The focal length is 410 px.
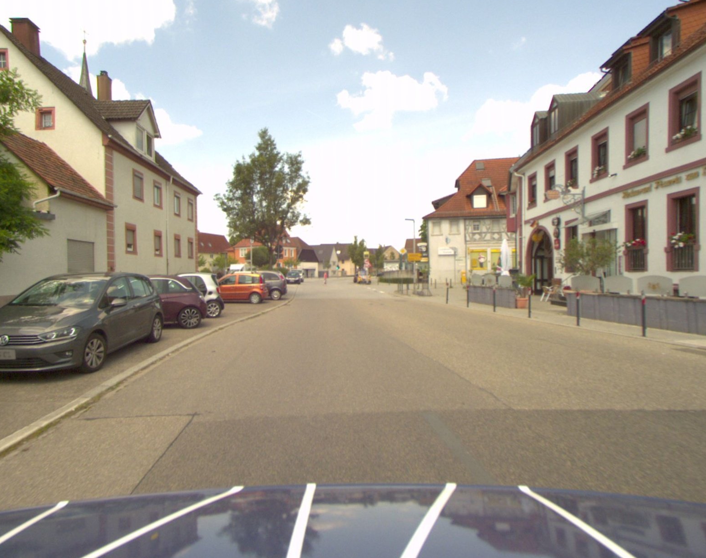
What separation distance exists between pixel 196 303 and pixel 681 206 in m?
15.2

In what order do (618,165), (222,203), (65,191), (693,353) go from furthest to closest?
(222,203), (618,165), (65,191), (693,353)

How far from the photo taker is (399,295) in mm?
26995

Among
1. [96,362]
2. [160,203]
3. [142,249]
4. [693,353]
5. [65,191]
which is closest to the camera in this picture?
[96,362]

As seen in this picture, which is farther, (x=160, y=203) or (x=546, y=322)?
(x=160, y=203)

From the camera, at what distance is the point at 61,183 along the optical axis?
45.1 ft

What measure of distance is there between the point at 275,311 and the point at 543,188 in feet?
53.1

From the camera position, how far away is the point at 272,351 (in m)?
8.49

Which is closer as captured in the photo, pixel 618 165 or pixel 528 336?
pixel 528 336

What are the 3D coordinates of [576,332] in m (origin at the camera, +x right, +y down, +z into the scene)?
(5.64, 1.36, 11.28)

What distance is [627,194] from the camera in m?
16.4

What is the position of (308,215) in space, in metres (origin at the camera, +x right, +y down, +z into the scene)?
(-2.96, -3.93, 25.58)

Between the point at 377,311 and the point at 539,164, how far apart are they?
14.6 metres

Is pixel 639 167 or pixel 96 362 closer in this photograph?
pixel 96 362

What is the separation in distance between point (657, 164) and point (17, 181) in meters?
19.5

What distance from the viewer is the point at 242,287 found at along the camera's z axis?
64.0 ft

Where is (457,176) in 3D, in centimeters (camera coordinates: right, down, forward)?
(1198, -1206, 5033)

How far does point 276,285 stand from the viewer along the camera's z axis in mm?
22005

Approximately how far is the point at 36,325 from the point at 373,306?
13758 millimetres

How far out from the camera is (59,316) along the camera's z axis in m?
5.95

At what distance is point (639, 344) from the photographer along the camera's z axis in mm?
9503

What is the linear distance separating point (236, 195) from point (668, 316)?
20867mm

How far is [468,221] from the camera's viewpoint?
46839 millimetres
